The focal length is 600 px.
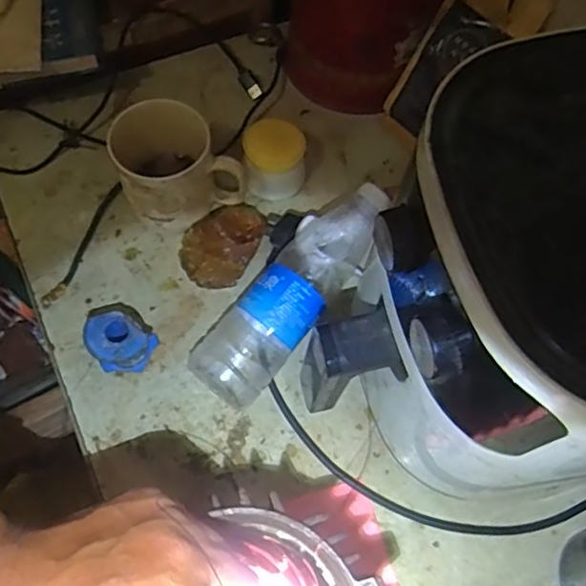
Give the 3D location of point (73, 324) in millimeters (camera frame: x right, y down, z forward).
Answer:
(-194, 27, 534)

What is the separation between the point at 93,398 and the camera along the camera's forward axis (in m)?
0.51

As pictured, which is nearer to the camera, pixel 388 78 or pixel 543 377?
pixel 543 377

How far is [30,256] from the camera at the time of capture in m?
0.56

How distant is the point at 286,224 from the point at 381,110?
181 millimetres

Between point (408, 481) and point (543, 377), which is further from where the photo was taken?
point (408, 481)

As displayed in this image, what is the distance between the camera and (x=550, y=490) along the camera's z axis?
0.50 meters

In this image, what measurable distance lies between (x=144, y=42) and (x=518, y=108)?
0.47 m

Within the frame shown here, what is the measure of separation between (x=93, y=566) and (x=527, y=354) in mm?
207

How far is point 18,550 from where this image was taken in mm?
262

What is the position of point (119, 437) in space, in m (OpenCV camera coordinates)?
(-0.142, 0.119, 0.497)

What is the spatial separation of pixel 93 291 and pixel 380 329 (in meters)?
0.28

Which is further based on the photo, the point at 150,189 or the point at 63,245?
the point at 63,245

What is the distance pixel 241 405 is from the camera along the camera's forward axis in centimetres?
51.1

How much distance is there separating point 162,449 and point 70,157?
1.011ft

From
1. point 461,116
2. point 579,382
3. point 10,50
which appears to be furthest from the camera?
point 10,50

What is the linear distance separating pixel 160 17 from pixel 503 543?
594 mm

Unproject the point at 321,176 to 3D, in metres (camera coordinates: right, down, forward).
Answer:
(0.029, -0.118, 0.612)

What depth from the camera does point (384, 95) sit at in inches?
24.32

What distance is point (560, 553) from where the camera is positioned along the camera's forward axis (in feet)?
1.56

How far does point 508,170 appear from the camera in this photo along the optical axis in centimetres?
29.3

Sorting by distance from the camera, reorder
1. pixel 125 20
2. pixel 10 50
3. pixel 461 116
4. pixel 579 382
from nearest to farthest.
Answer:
pixel 579 382 < pixel 461 116 < pixel 10 50 < pixel 125 20

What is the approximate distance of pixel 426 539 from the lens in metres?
0.47
